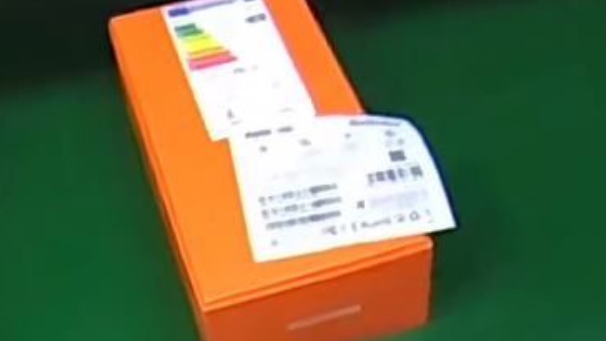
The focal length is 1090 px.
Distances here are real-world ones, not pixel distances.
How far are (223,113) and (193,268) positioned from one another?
87 millimetres

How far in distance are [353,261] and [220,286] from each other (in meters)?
0.056

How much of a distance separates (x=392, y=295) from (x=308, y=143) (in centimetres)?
7.6

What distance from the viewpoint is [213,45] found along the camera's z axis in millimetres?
537

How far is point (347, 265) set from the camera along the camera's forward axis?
0.450 metres

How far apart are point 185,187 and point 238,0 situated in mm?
134

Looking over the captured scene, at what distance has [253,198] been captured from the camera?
46.4cm

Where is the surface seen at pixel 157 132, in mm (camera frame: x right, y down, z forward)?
(-65, -17, 495)

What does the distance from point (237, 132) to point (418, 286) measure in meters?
0.106

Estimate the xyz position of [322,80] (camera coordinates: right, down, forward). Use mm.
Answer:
(9, -43, 524)

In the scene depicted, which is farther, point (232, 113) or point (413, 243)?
point (232, 113)

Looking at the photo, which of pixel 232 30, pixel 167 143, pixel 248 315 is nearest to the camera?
pixel 248 315

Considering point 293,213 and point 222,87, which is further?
point 222,87

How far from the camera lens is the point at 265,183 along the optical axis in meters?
0.468

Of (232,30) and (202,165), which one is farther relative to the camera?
(232,30)

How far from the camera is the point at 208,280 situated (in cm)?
44.0

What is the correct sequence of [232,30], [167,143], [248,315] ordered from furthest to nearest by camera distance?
1. [232,30]
2. [167,143]
3. [248,315]

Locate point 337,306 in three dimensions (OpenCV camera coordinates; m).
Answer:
(0.014, 0.058, 0.463)

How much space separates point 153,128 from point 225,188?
5.3cm

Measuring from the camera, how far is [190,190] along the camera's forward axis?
1.528 feet

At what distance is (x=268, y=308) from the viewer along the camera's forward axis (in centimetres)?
44.2

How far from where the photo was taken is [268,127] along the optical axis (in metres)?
0.490

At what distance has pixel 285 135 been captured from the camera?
48.5 centimetres
